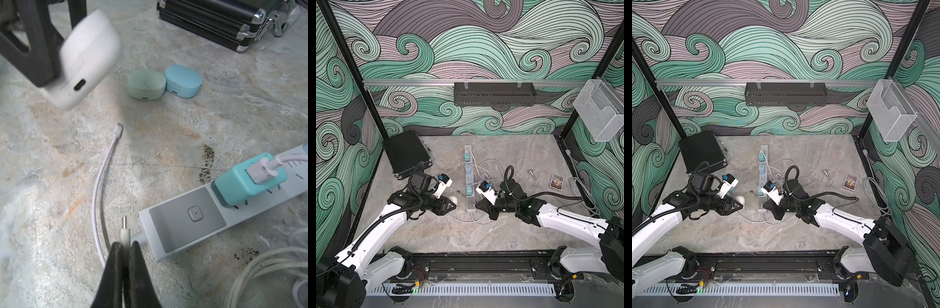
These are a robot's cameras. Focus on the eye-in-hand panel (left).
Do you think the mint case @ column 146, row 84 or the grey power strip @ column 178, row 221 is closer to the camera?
the grey power strip
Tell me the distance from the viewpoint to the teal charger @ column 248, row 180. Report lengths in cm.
15.6 cm
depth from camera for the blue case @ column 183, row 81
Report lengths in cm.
27.8 cm
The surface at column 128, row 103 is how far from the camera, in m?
0.275 m
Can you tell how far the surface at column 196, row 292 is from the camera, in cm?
18.1 cm
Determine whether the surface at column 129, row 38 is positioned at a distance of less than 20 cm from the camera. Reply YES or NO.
NO
